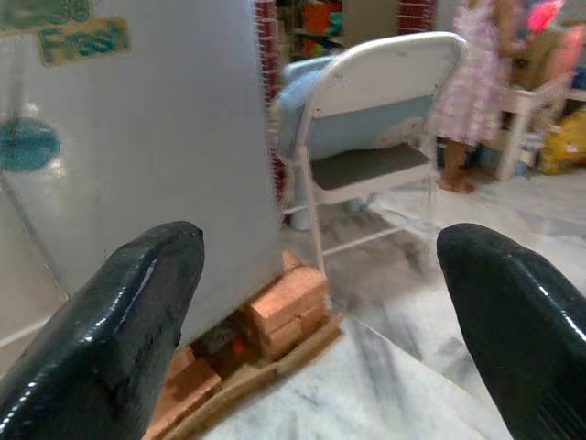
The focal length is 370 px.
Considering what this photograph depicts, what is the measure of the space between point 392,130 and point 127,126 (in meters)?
0.74

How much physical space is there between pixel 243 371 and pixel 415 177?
0.71 meters

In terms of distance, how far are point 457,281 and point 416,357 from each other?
99.5cm

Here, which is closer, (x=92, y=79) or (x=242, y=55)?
(x=92, y=79)

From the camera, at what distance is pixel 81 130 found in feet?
1.71

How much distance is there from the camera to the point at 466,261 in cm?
8.7

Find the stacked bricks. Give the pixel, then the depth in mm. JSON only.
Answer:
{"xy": [288, 299], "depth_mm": 917}

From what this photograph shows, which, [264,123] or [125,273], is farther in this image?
[264,123]

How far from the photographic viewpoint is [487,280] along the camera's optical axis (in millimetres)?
78

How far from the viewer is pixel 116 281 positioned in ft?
0.21

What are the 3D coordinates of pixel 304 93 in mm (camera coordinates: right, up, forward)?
(24, 282, 850)

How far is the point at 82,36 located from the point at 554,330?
0.59m

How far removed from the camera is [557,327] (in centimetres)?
6.1

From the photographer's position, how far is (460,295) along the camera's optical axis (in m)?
0.09

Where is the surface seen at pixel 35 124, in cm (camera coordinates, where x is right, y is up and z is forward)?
(-33.7, 12.1, 48.1)

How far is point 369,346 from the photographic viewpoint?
1012mm

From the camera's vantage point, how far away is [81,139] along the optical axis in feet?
1.72

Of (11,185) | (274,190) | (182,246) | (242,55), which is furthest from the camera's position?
(274,190)
